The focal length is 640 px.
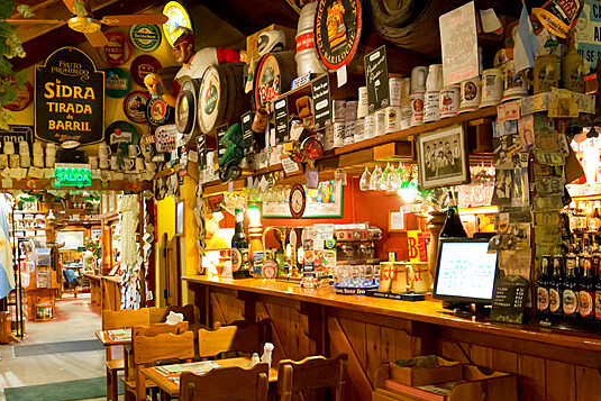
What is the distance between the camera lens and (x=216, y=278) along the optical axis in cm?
656

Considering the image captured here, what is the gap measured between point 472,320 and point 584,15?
5.07 ft

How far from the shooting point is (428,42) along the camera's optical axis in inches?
146

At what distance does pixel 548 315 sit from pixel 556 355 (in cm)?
19

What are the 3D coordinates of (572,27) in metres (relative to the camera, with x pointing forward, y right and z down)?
(3.06, 1.26, -0.80)

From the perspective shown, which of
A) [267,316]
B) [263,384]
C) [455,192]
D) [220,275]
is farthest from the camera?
[220,275]

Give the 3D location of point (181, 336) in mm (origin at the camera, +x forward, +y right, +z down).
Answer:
(4408, -844, 961)

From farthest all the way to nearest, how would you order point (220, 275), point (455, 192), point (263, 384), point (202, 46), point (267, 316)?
point (202, 46) → point (220, 275) → point (267, 316) → point (455, 192) → point (263, 384)

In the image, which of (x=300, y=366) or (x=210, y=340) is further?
(x=210, y=340)

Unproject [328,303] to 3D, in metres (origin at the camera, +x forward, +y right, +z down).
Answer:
(4.19, 0.18, 0.69)

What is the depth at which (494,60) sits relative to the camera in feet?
10.9

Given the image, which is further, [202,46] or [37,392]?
[202,46]

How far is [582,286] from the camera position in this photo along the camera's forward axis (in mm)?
2716

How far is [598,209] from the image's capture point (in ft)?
18.7

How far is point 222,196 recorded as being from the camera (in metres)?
7.16

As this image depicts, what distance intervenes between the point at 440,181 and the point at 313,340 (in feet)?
5.58

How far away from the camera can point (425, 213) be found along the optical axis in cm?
670

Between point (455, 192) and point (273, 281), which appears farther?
point (273, 281)

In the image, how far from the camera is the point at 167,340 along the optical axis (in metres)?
4.37

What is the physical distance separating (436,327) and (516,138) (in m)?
1.13

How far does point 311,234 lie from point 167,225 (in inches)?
72.3

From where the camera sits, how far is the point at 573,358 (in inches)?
109

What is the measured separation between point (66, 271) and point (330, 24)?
1870 centimetres
